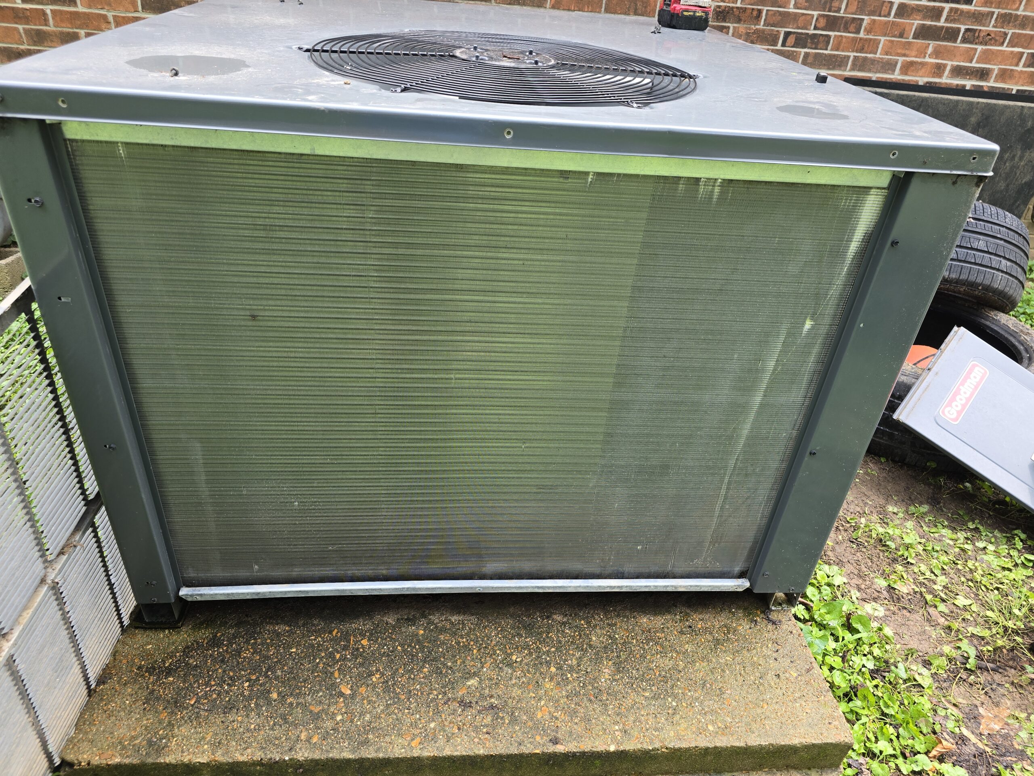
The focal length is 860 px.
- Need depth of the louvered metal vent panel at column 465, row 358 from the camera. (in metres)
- Approximately 1.25 meters.
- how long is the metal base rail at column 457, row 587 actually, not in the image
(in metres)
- Approximately 0.95 meters.
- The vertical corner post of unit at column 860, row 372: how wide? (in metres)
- Approximately 0.10 meters.
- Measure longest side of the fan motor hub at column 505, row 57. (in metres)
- Approximately 0.17 meters.
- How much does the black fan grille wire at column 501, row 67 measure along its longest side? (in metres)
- Approximately 0.62 meters.
